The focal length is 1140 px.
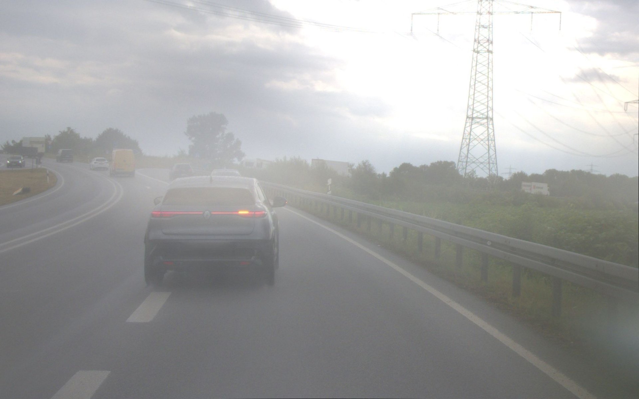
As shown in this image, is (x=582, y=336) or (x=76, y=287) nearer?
(x=582, y=336)

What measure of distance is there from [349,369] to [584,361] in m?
2.11

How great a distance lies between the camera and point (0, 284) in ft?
52.0

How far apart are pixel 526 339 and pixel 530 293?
4.73 m

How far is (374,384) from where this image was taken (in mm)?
8456

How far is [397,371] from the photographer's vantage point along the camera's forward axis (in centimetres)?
911

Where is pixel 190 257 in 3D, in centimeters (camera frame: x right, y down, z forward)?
(-156, 76, 1404)

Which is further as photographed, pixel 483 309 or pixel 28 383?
pixel 483 309

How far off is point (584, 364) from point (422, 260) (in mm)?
10899

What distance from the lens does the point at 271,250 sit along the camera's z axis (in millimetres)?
14087

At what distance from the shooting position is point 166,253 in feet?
46.3

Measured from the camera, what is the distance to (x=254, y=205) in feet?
46.4

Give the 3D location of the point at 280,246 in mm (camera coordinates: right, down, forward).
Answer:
(-464, 628, 14147)

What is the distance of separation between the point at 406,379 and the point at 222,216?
5.80m

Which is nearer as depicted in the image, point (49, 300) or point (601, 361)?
point (601, 361)

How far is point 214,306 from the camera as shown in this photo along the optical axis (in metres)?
14.0

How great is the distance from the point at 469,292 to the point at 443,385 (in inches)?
274

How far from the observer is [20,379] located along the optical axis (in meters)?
8.66

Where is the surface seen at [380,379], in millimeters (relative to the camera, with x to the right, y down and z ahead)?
(482, 1394, 8684)

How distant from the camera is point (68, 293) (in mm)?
13940

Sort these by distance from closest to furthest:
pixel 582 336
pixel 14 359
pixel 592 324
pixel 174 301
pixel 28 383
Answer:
pixel 28 383, pixel 14 359, pixel 582 336, pixel 592 324, pixel 174 301

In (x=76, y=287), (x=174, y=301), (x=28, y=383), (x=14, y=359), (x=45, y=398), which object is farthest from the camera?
(x=76, y=287)

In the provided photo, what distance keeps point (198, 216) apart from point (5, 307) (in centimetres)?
252
